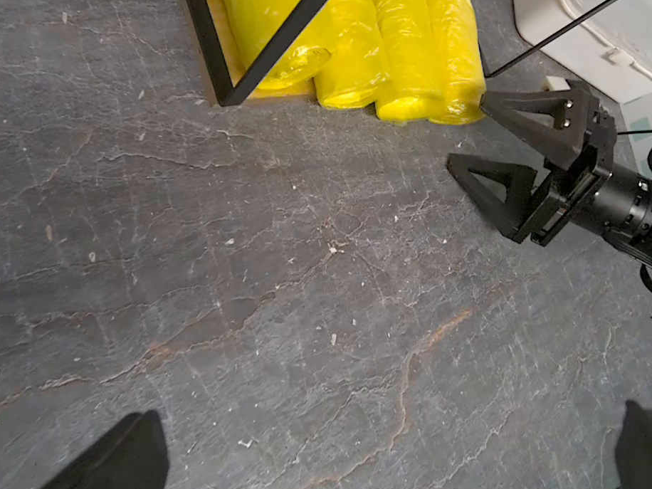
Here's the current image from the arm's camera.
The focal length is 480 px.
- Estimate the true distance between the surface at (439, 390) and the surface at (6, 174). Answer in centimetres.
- 28.7 centimetres
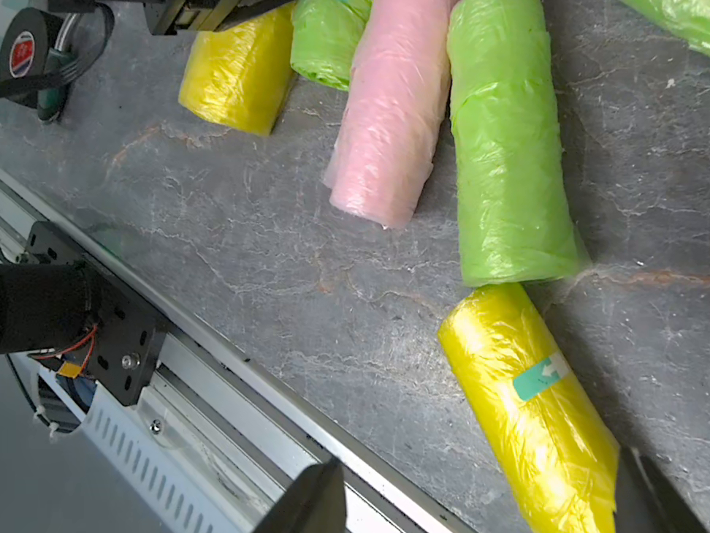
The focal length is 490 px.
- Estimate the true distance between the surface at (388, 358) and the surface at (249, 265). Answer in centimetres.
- 12.8 centimetres
